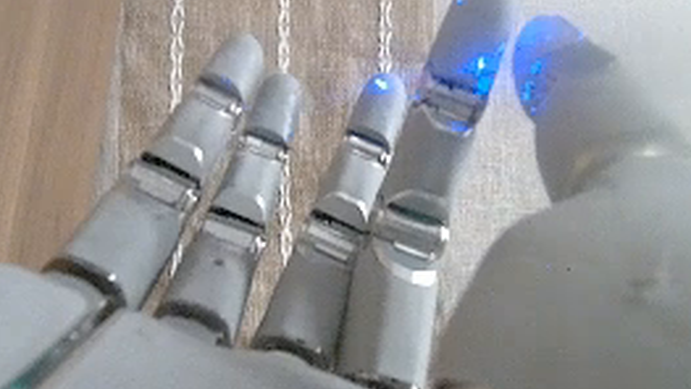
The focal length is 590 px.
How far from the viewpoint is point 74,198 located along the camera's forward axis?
19.60 inches

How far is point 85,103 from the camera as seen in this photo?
51.0 centimetres

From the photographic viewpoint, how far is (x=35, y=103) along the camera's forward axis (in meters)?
0.400

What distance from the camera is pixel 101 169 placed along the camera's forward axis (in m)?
0.553

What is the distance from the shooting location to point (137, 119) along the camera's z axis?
56.7 cm

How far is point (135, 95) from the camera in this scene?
57.0cm

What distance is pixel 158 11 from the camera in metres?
0.588

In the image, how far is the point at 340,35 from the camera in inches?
23.97
